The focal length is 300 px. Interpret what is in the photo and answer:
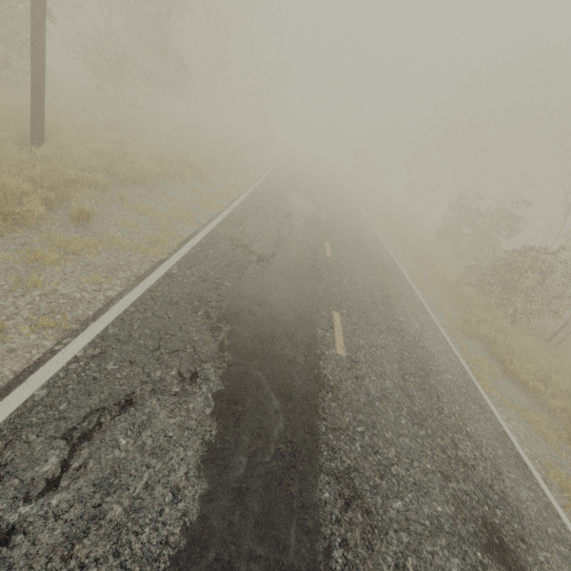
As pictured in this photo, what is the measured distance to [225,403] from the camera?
3716 millimetres

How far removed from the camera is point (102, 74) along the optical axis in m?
15.7

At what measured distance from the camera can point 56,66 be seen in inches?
860

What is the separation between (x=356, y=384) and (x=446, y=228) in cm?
1983

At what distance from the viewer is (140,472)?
2.78 m

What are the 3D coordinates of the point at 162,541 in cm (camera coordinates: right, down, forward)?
(-98, 203, 242)

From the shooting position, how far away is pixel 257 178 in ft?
57.2

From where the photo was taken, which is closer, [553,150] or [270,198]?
[270,198]

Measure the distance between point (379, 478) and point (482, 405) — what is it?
3.81 meters

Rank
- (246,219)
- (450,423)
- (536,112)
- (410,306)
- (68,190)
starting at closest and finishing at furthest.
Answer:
1. (450,423)
2. (68,190)
3. (410,306)
4. (246,219)
5. (536,112)

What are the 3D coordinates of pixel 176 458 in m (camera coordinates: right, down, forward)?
(-1.07, 1.69, 2.99)

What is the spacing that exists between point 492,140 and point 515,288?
104 feet

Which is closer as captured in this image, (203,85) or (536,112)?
(203,85)

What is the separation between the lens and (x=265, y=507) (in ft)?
9.49

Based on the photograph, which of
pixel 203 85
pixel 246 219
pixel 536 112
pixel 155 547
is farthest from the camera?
pixel 536 112

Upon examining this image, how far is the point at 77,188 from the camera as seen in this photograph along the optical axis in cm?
760

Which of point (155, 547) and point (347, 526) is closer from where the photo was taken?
point (155, 547)

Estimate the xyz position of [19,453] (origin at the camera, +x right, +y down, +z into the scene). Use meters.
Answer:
(-2.25, 1.42, 2.61)

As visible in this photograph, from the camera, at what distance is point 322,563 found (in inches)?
105

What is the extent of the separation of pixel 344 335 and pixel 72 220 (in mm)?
5937

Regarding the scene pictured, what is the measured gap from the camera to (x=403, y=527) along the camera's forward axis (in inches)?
127
